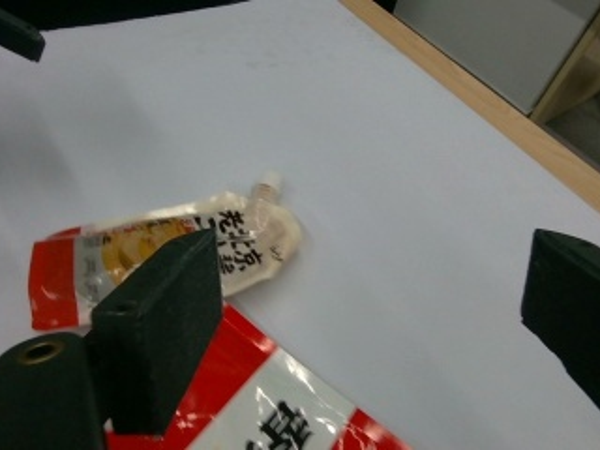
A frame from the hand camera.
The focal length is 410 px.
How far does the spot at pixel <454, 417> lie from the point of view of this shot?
9.3 in

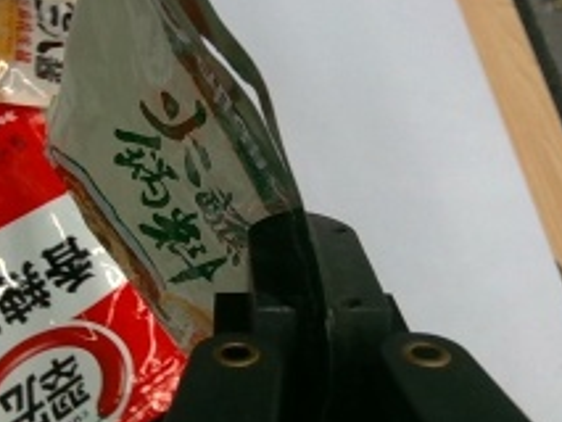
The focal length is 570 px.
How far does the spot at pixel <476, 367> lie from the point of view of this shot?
2.8 in

